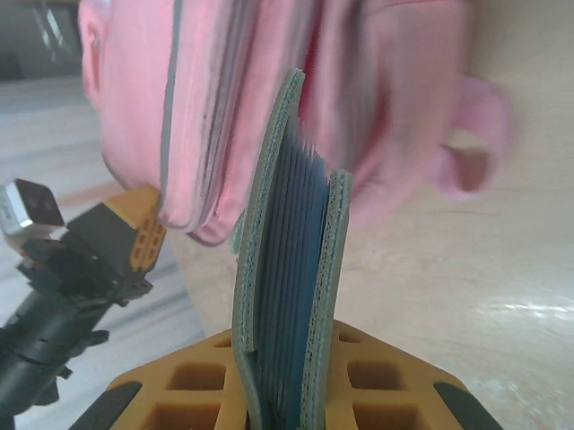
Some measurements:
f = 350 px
<question>Can you tell how far pixel <431, 296> is from the camera?
A) 46.7 centimeters
B) 90.8 centimeters
C) 176.2 centimeters
D) 24.1 centimeters</question>
<answer>D</answer>
<question>So which is further, pixel <141, 104> or pixel <461, 117>?
A) pixel <461, 117>
B) pixel <141, 104></question>
<answer>B</answer>
<question>What's the 3D distance pixel <506, 116> to pixel <141, 104>?
A) 24.0 centimeters
B) 47.0 centimeters
C) 12.2 centimeters</question>
<answer>A</answer>
<question>How far back from the lens is pixel <292, 166>?
A) 6.7 centimeters
B) 10.7 centimeters</question>
<answer>A</answer>
<question>Depth of pixel <412, 147> from the viewer?
A) 20.0 centimeters
B) 5.3 centimeters
C) 10.3 centimeters</question>
<answer>A</answer>
<question>How far from pixel <461, 117> is pixel <431, 296>?
A) 2.0 centimeters
B) 6.7 centimeters
C) 3.6 centimeters
D) 12.2 centimeters</question>
<answer>D</answer>
<question>What's farther from the viewpoint: pixel <506, 116> or pixel <62, 252>?
A) pixel <506, 116>
B) pixel <62, 252></question>
<answer>B</answer>
